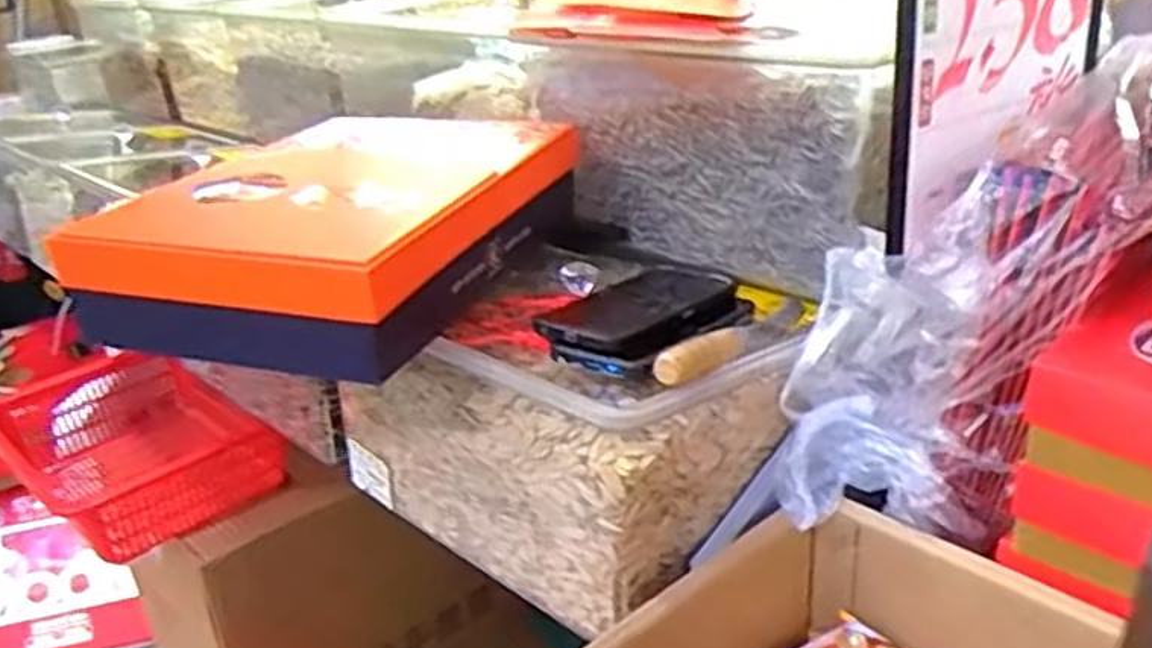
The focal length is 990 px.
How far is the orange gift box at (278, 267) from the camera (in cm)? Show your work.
Opposite edges: (45, 237), (544, 237)
Actual size: about 40.8 cm
Size in pixels = 544 - 45 = 499 px
Distance = focal length * actual size / size in pixels = 990 * 40.8 / 499 = 80.9 cm
